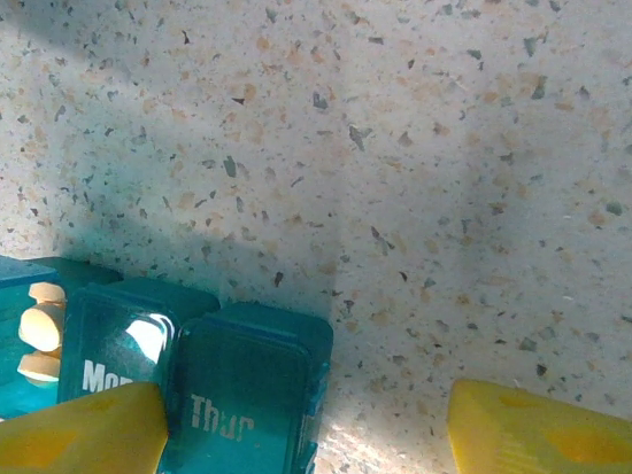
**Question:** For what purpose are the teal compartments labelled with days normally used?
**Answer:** They are normally used to organise pills by the day on which they are to be taken.

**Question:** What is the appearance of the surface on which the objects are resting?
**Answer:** The objects are resting on a pale, speckled surface with grey and tan flecks.

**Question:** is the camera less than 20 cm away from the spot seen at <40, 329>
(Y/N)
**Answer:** Y.

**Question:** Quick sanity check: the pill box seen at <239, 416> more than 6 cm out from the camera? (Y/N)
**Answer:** Y.

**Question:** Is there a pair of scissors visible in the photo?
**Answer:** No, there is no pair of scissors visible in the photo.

